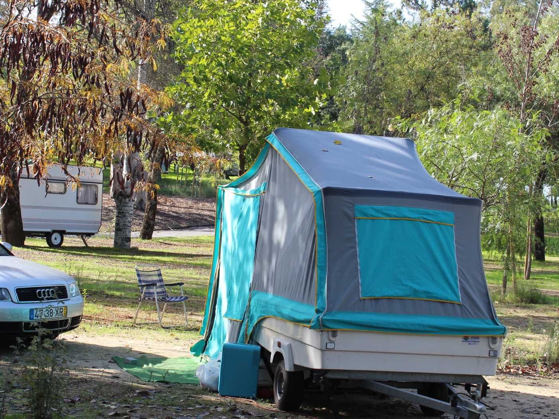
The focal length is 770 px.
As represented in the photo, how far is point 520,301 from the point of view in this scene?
1913cm

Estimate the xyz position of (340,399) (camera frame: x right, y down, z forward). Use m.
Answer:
(0.65, 2.03, 8.28)

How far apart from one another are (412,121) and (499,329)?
69.7 feet

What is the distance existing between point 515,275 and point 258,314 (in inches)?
511

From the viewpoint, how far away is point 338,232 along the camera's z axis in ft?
22.8

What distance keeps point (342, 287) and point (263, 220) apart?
1831 mm

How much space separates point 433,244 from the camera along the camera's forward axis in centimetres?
719

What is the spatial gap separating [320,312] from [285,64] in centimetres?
896

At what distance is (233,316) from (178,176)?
53428mm

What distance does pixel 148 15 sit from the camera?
22.0 meters

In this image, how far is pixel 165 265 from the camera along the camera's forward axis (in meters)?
22.1

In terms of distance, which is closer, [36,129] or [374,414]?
[374,414]

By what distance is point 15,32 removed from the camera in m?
8.95

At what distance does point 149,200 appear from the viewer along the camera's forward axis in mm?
33051

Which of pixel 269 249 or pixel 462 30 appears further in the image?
pixel 462 30

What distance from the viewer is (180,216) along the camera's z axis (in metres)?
43.8

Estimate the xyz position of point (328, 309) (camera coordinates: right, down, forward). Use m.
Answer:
(0.42, 0.86, 6.62)

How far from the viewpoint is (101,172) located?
2926cm

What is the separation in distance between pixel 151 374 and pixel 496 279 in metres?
18.0

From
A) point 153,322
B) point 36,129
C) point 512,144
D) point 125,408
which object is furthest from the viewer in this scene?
point 512,144

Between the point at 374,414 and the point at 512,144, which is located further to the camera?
the point at 512,144

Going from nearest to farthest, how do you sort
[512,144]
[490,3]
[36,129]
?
[36,129] < [512,144] < [490,3]

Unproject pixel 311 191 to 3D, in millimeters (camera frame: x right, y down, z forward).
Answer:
(290, -166, 7091)
